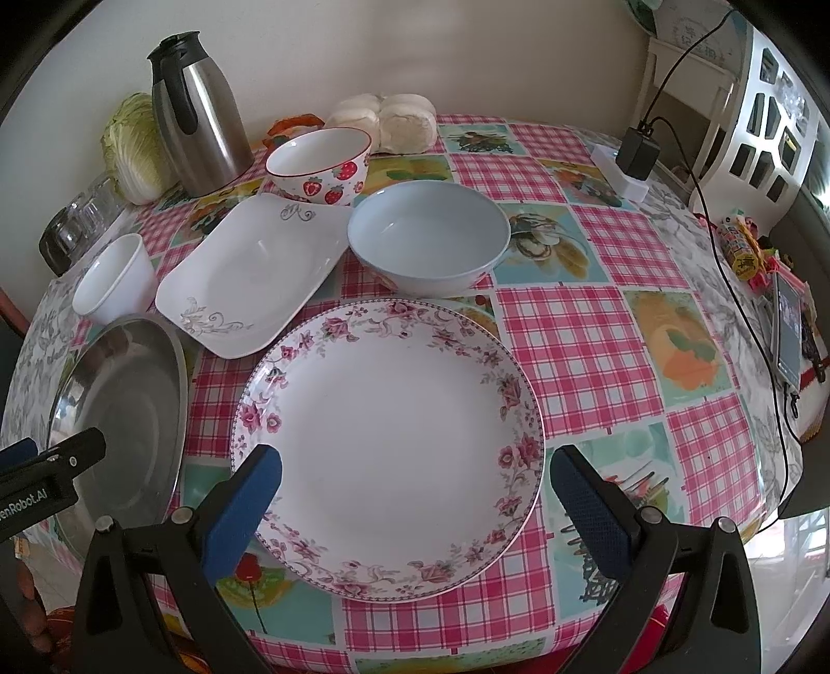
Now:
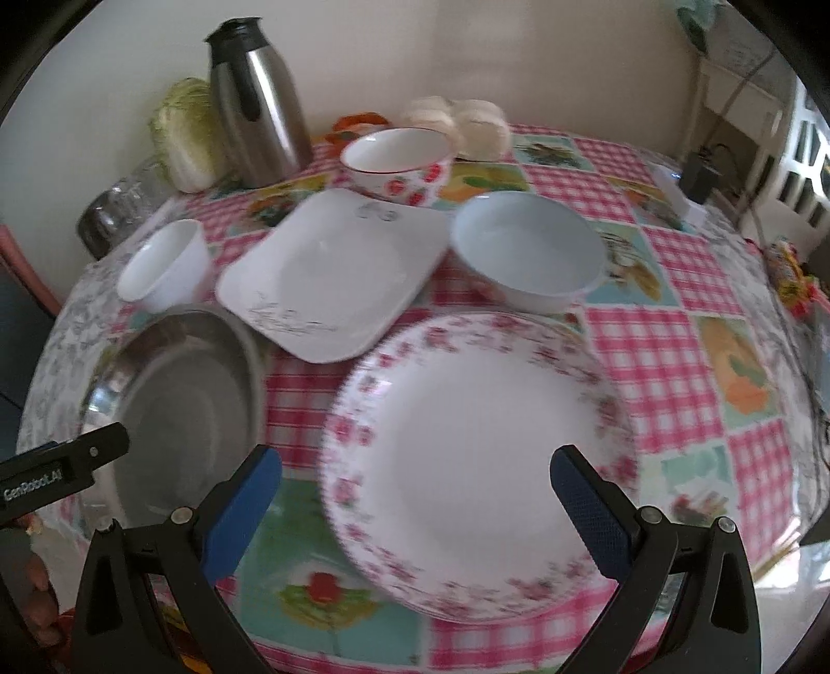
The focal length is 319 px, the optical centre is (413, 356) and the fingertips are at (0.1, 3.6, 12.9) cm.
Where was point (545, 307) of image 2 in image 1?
[446, 291]
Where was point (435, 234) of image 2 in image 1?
[343, 230]
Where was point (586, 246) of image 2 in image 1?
[490, 228]
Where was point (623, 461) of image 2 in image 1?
[526, 442]
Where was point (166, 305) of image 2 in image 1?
[115, 316]
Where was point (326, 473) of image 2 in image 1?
[234, 457]
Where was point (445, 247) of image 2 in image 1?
[348, 242]
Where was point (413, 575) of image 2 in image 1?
[317, 553]
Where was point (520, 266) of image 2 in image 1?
[418, 254]
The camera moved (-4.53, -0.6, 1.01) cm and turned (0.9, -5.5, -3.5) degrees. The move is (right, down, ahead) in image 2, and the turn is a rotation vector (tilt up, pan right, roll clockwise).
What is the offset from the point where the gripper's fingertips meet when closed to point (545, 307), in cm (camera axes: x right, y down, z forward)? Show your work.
Match in image 1: (446, 291)
Lens distortion: too large to triangulate
Estimated depth ≈ 18.8 cm
Right of the camera ≈ 8.4 cm
Down from the camera ≈ -3.1 cm
From the fingertips = (right, down, depth) − fingertips = (8.4, -3.1, 18.8) − (0.1, 3.6, 12.9) = (8.3, -6.7, 5.9) cm
Would closing now pinch that exact spot? no
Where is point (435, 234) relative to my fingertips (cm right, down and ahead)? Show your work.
Match in image 1: (343, 230)
Lens distortion: too large to triangulate
Estimated depth ≈ 24.4 cm
Right of the camera ≈ 1.8 cm
Down from the camera ≈ -9.9 cm
From the fingertips = (right, down, depth) − fingertips = (1.8, -9.9, 24.4) − (0.1, 3.6, 12.9) = (1.7, -13.5, 11.5) cm
Would closing now pinch that exact spot? no
